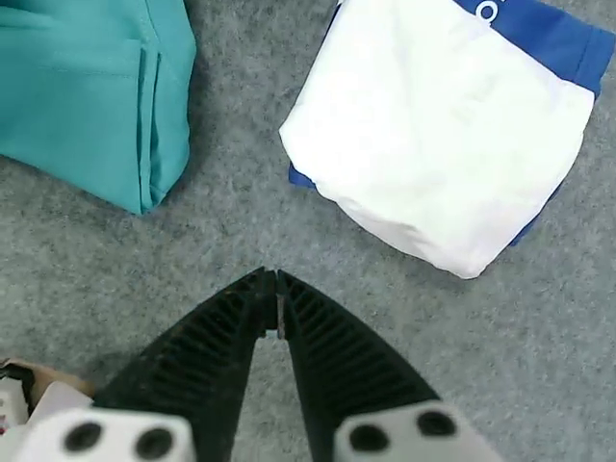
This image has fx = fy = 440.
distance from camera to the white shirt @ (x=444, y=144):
24.5 cm
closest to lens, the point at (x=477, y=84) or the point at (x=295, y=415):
the point at (x=477, y=84)
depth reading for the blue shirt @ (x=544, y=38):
27.0 cm
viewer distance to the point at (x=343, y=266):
28.8 cm
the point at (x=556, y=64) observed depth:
27.1 cm
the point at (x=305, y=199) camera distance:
27.3 cm
